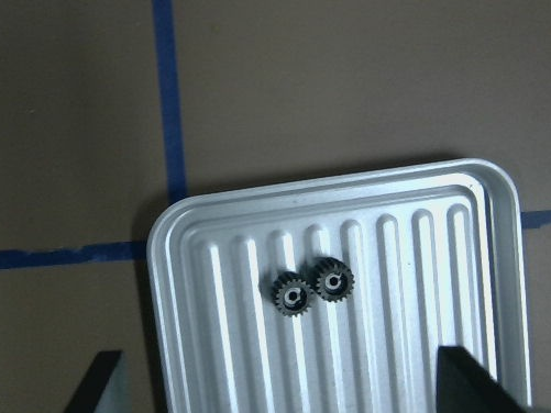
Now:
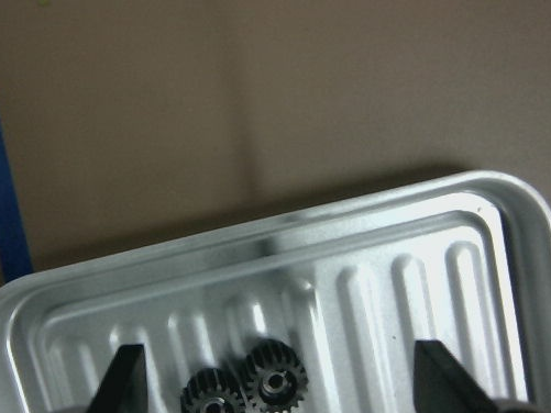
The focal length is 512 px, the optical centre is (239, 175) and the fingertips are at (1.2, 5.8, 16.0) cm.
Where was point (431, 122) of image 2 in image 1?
[445, 125]
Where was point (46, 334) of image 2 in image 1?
[192, 239]
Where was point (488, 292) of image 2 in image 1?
[472, 241]
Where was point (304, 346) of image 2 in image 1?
[351, 263]
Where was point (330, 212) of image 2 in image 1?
[378, 176]
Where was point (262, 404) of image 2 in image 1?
[325, 294]
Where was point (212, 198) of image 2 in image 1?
[303, 160]
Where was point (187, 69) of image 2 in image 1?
[296, 79]
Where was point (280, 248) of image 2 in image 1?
[344, 198]
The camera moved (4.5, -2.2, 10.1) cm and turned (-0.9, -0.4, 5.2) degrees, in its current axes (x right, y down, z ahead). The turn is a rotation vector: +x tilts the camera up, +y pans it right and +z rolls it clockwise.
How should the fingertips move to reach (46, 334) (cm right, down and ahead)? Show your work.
Same point in image 1: (192, 239)
Lens distortion: small
Corrected for the turn = (192, 239) rotated by (0.9, 0.4, -5.2) degrees = (201, 235)
Shift in x = 201 - 46 = 155 px
Pixels from centre = 201 - 239 = -38 px
Depth = (focal length * move right - pixels from centre * move ahead) / shift = (512 * 4.5 - (-38) * 10.1) / 155 = (2304 - (-383.8)) / 155 = 2687.8 / 155 = 17.3 cm
Right of the camera = (x - centre x) * depth / focal length = (46 - 239) * 17.3 / 512 = -6.5 cm
Down from the camera = (y - centre y) * depth / focal length = (334 - 175) * 17.3 / 512 = 5.4 cm
From the fingertips = (right, down, depth) - fingertips = (-6.5, 5.4, 17.3) - (1.2, 5.8, 16.0) = (-7.7, -0.4, 1.3) cm
Would the fingertips close on that exact spot? no
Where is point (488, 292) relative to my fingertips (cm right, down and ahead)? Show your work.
Same point in image 1: (472, 241)
Lens distortion: small
Corrected for the turn = (472, 241) rotated by (0.9, 0.4, -5.2) degrees = (481, 211)
Shift in y = 211 - 292 = -81 px
Pixels from centre = 211 - 175 = 36 px
Depth = (focal length * move down - pixels from centre * move ahead) / shift = (512 * (-2.2) - 36 * 10.1) / (-81) = (-1126.4 - 363.6) / (-81) = -1490 / (-81) = 18.4 cm
Right of the camera = (x - centre x) * depth / focal length = (488 - 239) * 18.4 / 512 = 8.9 cm
Down from the camera = (y - centre y) * depth / focal length = (292 - 175) * 18.4 / 512 = 4.2 cm
From the fingertips = (right, down, depth) - fingertips = (8.9, 4.2, 18.4) - (1.2, 5.8, 16.0) = (7.7, -1.6, 2.4) cm
Would the fingertips close on that exact spot? no
